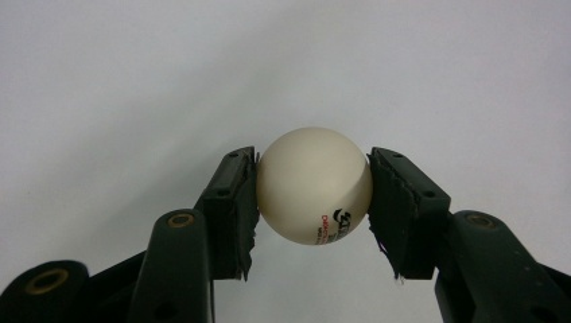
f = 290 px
How far does the point at <74, 186> sit from the point at <86, 222> in mm? About 23 millimetres.
Now find how far the point at <142, 69> is from the point at <558, 295>. Answer in mm. About 210 millimetres.
the depth at the point at <86, 222> in mm? About 165 millimetres.
I want to know how far the point at <185, 89> is from the camera. Answer in mm. About 186 millimetres.
Find the distance between the point at <298, 311> and the point at <22, 39>. Answer in mm. About 238 millimetres.
the point at <74, 186> or the point at <558, 295> nearer to camera The point at <558, 295>.
camera to the point at <298, 311> distance pls
Answer in mm. About 166 millimetres.
What is the depth value of the point at <142, 69> in mm? About 186 millimetres.
